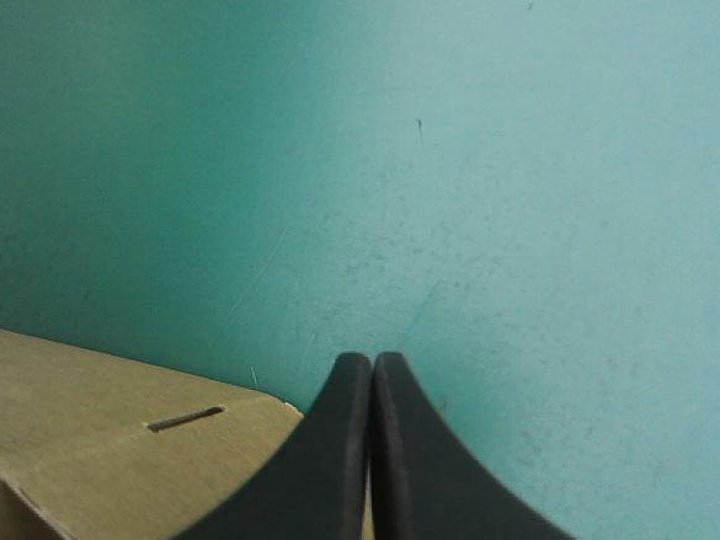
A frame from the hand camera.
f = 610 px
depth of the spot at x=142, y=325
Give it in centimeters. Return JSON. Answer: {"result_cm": 32.4}
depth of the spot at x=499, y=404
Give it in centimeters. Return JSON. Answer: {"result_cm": 29.6}
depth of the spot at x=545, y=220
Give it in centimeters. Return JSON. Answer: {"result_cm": 30.6}
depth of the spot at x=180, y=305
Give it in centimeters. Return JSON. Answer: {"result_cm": 32.3}
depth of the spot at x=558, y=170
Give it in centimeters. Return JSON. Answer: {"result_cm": 30.9}
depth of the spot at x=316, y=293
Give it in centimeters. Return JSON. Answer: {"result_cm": 31.5}
